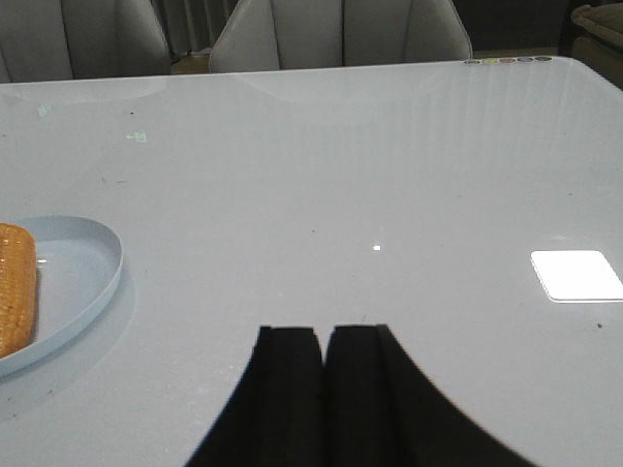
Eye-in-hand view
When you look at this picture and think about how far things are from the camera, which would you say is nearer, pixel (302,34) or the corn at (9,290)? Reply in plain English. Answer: In the comparison between pixel (302,34) and the corn at (9,290), the closer to the camera is the corn at (9,290).
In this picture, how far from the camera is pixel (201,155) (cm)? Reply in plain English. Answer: The range from the camera to pixel (201,155) is 59.0 cm.
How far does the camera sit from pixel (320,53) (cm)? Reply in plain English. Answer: Seen from the camera, pixel (320,53) lies at a depth of 100.5 cm.
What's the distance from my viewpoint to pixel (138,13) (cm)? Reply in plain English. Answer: In this image, the depth of pixel (138,13) is roughly 104.9 cm.
